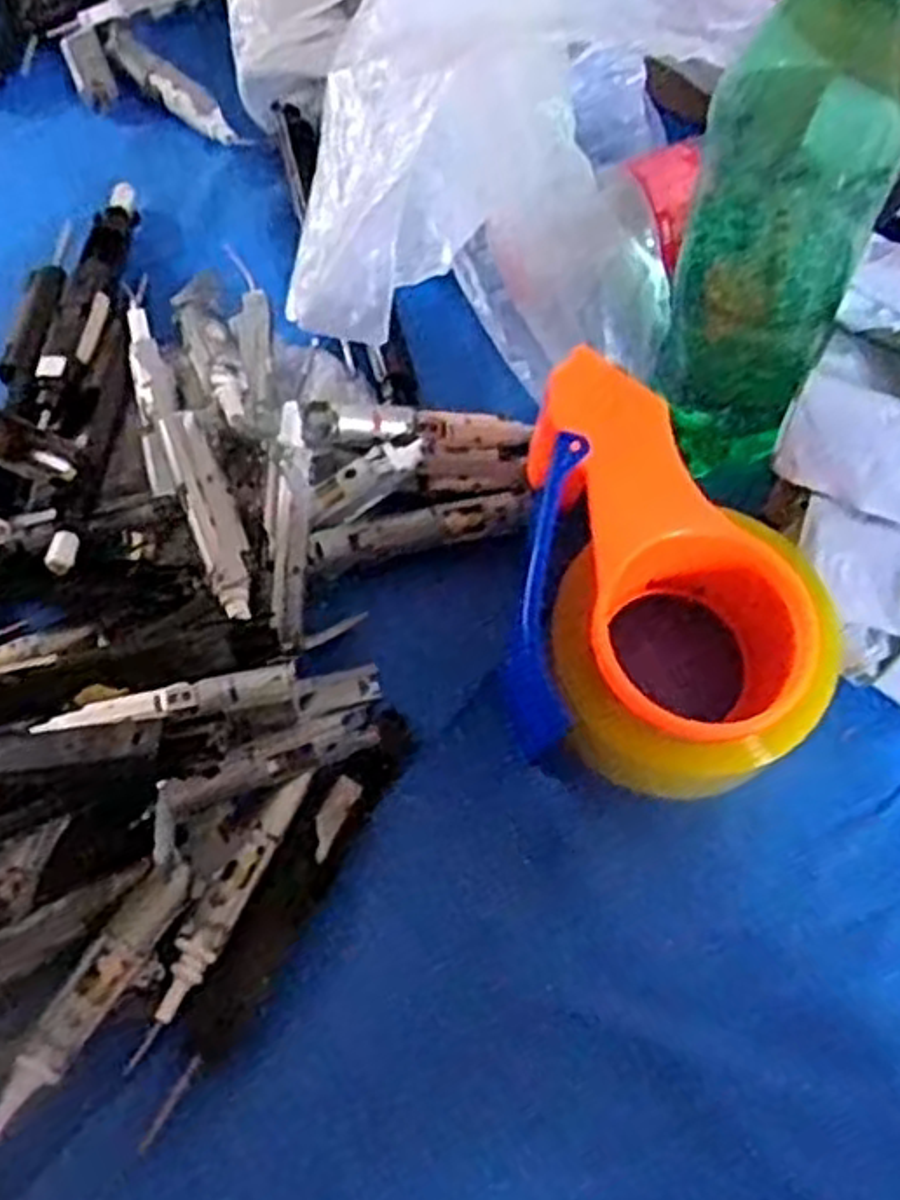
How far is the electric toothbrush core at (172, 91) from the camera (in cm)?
55.7
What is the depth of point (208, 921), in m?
0.374
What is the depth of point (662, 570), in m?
0.377
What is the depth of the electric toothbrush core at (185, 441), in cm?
43.3
